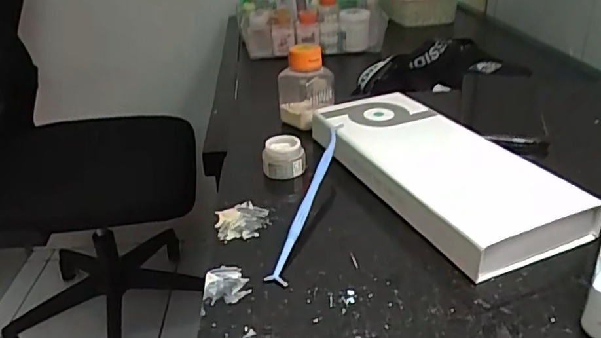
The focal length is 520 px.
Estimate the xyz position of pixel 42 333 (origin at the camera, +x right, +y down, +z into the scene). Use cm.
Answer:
(-64.0, 40.7, 129.3)

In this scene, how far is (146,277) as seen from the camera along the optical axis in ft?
4.37

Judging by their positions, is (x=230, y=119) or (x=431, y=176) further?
(x=230, y=119)

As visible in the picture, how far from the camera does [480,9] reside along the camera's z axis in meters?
1.19

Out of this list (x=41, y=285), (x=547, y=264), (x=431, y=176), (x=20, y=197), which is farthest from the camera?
(x=41, y=285)

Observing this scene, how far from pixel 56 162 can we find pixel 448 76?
41.31 inches

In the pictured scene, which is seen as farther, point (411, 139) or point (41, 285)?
point (41, 285)

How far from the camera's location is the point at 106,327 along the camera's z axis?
1.31m

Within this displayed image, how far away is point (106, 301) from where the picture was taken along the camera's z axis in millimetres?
1339

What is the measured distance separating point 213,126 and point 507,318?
0.61 m

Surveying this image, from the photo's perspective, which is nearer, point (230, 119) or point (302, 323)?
point (302, 323)

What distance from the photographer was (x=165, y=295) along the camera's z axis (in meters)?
1.31

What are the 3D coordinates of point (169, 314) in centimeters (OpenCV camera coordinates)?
(-32.5, 36.1, 128.9)

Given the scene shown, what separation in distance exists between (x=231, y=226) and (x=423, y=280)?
12.8 centimetres

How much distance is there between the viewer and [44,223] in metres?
1.03

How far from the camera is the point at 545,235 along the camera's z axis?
0.29 metres

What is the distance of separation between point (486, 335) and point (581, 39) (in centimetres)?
82.3

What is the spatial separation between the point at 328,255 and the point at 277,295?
44 millimetres

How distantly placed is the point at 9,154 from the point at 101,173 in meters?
0.20

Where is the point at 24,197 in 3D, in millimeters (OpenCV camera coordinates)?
(-557, 57, 1051)

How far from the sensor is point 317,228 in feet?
1.15

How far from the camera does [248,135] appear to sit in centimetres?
83.1

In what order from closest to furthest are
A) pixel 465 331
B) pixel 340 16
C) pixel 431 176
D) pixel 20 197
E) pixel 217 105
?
pixel 465 331, pixel 431 176, pixel 217 105, pixel 340 16, pixel 20 197
